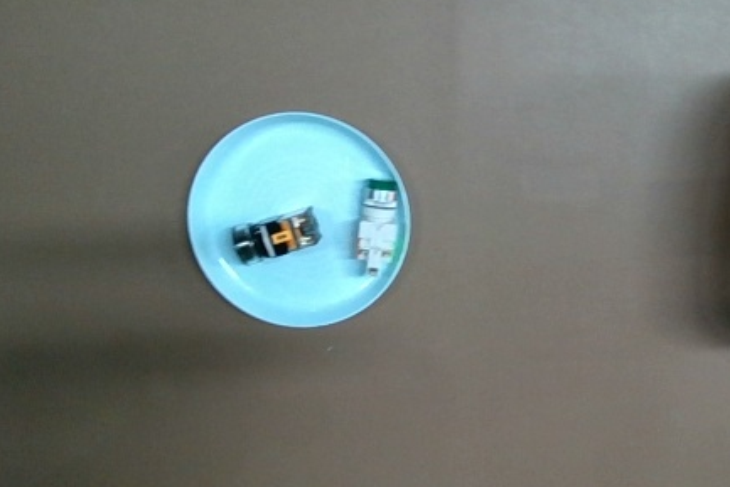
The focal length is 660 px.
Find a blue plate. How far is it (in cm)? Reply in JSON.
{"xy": [265, 176], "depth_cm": 55.6}
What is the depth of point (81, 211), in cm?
55.4
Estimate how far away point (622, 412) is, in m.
0.638
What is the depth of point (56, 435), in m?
0.601
